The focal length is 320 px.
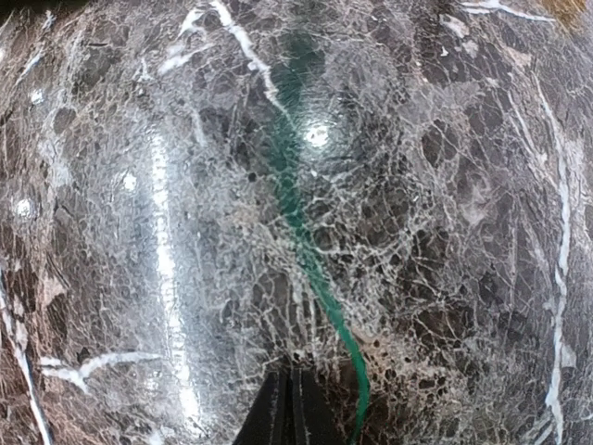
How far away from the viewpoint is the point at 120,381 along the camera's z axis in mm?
102

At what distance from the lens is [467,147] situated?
0.106 metres

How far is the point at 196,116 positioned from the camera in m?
0.119

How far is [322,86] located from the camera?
0.382 feet

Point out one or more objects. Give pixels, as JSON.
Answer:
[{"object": "green cable", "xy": [315, 269]}]

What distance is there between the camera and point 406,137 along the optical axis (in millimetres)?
109

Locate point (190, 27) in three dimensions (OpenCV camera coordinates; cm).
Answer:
(-4.8, -9.6, 13.1)

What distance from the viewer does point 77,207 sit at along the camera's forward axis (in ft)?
0.387

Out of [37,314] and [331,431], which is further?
[37,314]

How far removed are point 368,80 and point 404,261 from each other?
0.072 metres

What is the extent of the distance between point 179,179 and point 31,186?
0.293 ft

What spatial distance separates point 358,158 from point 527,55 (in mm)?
113

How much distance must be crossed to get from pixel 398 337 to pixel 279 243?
51 mm

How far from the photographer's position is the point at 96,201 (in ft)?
0.384

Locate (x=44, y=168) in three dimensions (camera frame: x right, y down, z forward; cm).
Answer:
(-12.1, -2.7, 12.5)

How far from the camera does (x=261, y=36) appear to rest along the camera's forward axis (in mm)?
125

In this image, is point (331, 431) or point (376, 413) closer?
point (331, 431)

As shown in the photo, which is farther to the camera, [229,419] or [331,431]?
[229,419]
